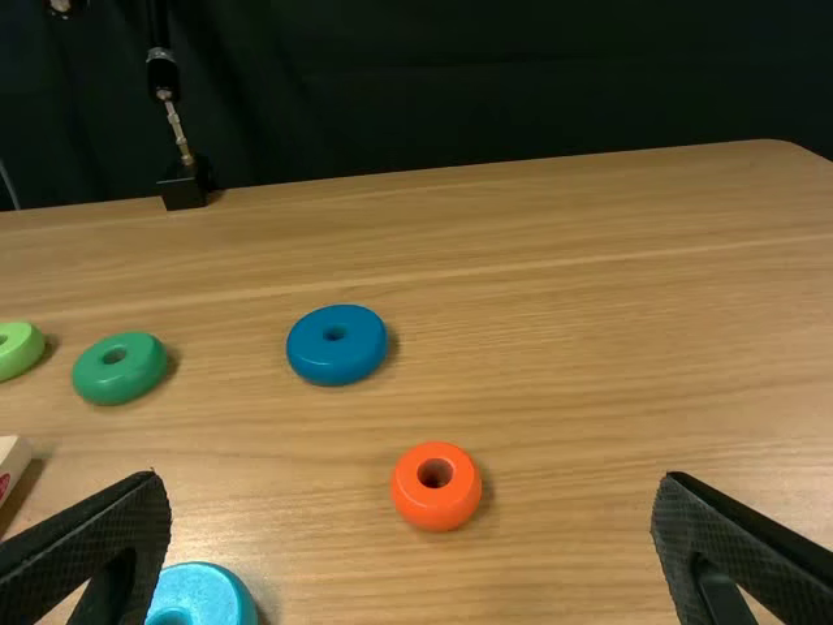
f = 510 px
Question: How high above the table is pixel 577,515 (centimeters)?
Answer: 0.0 cm

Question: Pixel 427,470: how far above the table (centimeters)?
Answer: 1.6 cm

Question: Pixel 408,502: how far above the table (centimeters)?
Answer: 1.9 cm

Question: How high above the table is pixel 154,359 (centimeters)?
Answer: 1.6 cm

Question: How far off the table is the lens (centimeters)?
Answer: 22.7 cm

